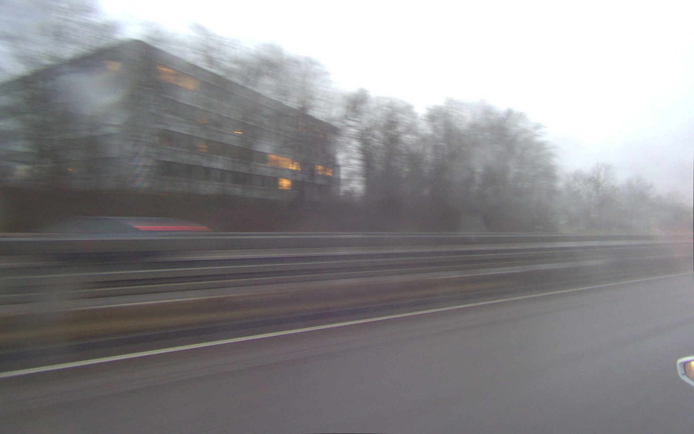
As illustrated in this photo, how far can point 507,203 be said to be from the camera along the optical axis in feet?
145

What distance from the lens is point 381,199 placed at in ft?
95.7

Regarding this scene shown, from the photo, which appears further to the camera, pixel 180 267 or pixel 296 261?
pixel 296 261

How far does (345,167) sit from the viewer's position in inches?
1026

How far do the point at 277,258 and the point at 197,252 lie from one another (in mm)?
1467

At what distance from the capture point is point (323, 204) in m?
30.7

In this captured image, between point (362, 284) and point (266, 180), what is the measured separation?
2184 cm

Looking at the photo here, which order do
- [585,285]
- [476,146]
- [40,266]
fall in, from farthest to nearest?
[476,146] → [585,285] → [40,266]

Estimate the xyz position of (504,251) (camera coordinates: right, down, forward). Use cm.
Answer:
(379, 76, 869)

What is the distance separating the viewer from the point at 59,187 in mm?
18235

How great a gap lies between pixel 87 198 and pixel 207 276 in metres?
22.7

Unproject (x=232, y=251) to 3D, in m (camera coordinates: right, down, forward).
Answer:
(-1.91, 0.50, 5.80)

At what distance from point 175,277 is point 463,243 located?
6.25 m

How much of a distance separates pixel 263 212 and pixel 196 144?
21.8ft

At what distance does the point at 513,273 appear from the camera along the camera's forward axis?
1016 cm

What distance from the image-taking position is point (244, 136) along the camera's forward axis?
24.6 m

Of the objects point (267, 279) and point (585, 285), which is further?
point (585, 285)

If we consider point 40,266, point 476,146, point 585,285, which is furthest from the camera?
point 476,146

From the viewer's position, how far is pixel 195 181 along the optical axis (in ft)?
74.4

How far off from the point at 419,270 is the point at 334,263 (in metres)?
2.05

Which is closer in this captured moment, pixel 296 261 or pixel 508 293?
pixel 296 261

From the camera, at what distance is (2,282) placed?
13.7 feet

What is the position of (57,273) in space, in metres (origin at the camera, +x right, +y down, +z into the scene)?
(-3.91, 0.69, 4.77)
